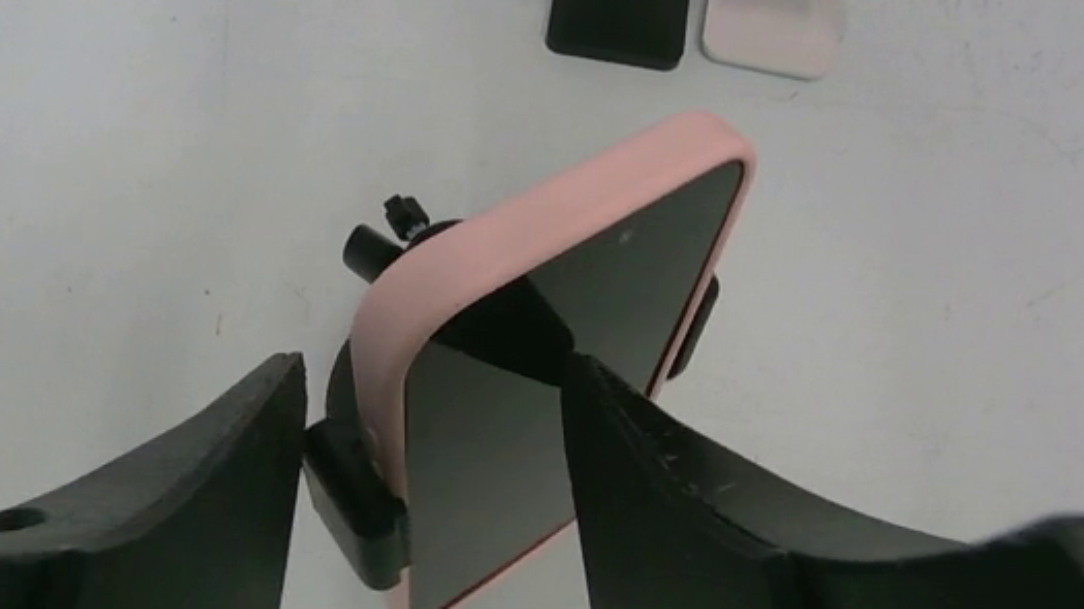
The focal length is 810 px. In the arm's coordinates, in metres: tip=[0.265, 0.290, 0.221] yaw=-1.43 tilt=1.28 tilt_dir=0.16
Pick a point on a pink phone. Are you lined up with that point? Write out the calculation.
Pink phone: at (616, 242)
Going straight down, the gripper lands at: (432, 375)
Offset right in the image ~ 0.032 m
Offset up in the image ~ 0.016 m
Image right, in the arm's axes = (cos(yaw), sin(yaw)) = (cos(-1.43), sin(-1.43)) = (0.140, -0.990)
Image up, in the arm's axes = (-sin(yaw), cos(yaw)) = (0.990, 0.140)
Move = offset right * image right + offset up * image up = 0.032 * (0.140, -0.990) + 0.016 * (0.990, 0.140) = (0.020, -0.029) m
New position = tip + move = (0.265, 0.290) + (0.020, -0.029) = (0.285, 0.261) m
Distance to move = sqrt(0.020**2 + (-0.029)**2) = 0.035 m
Lined up (within 0.02 m)? 0.035 >= 0.02, so no
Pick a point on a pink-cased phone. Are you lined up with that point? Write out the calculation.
Pink-cased phone: at (492, 248)
Going straight down, the gripper lands at: (432, 375)
Offset right in the image ~ 0.011 m
Offset up in the image ~ 0.011 m
Image right, in the arm's axes = (cos(yaw), sin(yaw)) = (cos(-1.43), sin(-1.43)) = (0.140, -0.990)
Image up, in the arm's axes = (-sin(yaw), cos(yaw)) = (0.990, 0.140)
Move = offset right * image right + offset up * image up = 0.011 * (0.140, -0.990) + 0.011 * (0.990, 0.140) = (0.012, -0.009) m
New position = tip + move = (0.265, 0.290) + (0.012, -0.009) = (0.277, 0.281) m
Distance to move = sqrt(0.012**2 + (-0.009)**2) = 0.015 m
Lined up (within 0.02 m)? 0.015 < 0.02, so yes
